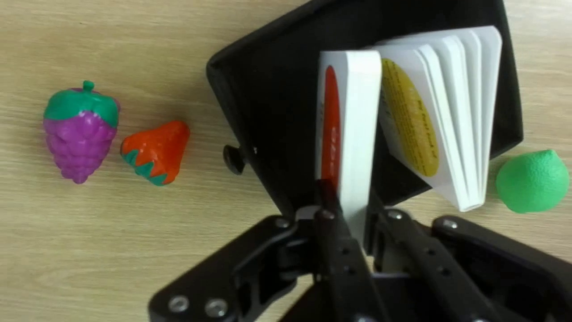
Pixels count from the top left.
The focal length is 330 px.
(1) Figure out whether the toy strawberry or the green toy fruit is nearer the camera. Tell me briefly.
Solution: The toy strawberry is the nearer one.
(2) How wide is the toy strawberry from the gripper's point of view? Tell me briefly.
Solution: It's about 42 millimeters across.
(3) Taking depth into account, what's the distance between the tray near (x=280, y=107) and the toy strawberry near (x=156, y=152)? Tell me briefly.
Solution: Somewhere around 99 millimeters.
